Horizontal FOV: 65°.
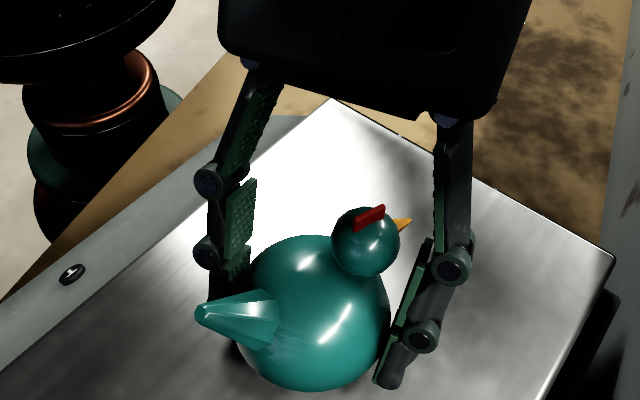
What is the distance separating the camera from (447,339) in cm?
27.6

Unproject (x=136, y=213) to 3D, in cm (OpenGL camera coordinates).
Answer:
(-14.1, -1.0, -38.7)

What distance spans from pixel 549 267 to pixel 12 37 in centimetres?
55.1

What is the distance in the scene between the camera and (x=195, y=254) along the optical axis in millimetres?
241

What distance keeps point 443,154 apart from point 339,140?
0.628 feet

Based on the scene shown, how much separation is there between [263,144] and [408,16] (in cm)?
31.3

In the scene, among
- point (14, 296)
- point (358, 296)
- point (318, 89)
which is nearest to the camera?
point (318, 89)

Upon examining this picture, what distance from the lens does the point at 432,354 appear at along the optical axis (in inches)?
10.66

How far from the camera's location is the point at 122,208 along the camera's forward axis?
17.84 inches

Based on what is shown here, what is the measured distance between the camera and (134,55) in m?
0.84

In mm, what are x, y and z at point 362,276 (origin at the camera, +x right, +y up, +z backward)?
(20, -35, -232)

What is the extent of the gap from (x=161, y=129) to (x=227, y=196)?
0.31 meters

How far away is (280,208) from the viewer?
0.33 metres

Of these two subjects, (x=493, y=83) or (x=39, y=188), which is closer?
(x=493, y=83)

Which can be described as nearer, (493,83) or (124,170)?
(493,83)

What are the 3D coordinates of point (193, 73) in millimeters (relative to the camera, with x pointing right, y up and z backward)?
(-481, 481, -1908)

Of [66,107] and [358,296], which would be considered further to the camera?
[66,107]

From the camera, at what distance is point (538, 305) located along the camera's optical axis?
289mm

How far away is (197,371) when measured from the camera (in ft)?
0.86

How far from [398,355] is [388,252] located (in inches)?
1.93

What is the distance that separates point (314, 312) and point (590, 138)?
424mm

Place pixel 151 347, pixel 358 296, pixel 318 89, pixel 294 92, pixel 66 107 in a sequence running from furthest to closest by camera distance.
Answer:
pixel 66 107 > pixel 294 92 > pixel 151 347 > pixel 358 296 > pixel 318 89

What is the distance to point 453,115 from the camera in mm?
154
